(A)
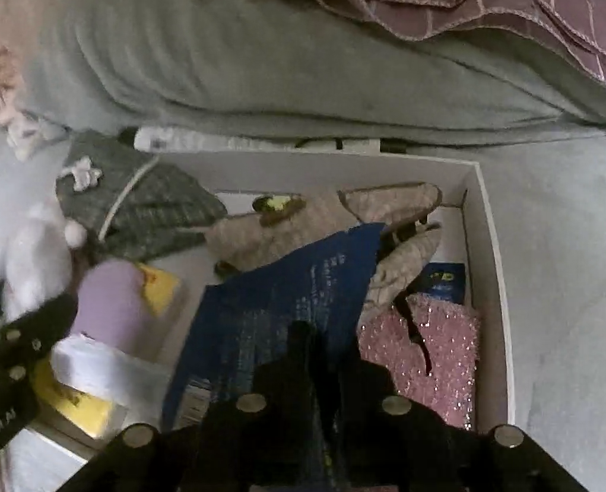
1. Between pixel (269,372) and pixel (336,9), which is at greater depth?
pixel (336,9)
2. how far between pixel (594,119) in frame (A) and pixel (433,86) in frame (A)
approximately 18.9 centimetres
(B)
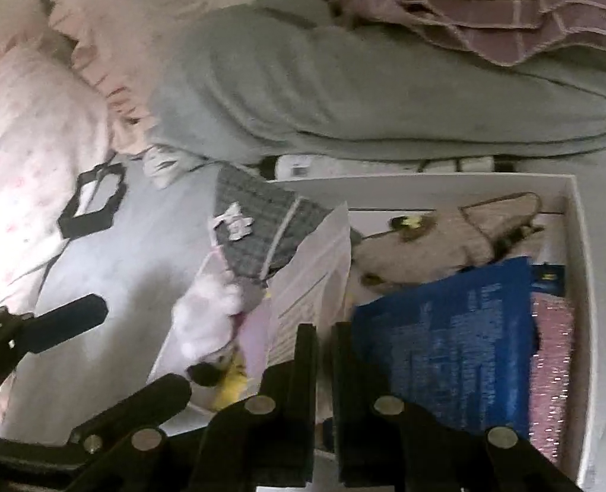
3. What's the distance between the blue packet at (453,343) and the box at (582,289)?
approximately 8.8 centimetres
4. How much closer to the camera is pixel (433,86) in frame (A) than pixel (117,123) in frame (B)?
38.1 centimetres
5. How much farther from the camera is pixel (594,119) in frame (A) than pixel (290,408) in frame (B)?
17.2 centimetres
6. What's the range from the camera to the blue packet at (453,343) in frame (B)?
approximately 16.2 centimetres
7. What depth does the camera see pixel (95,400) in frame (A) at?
approximately 15.0 centimetres
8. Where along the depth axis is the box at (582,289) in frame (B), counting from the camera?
approximately 16.1 centimetres
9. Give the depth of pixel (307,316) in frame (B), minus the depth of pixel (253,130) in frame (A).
-14.2 centimetres
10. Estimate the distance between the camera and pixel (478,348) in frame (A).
approximately 14.9 centimetres
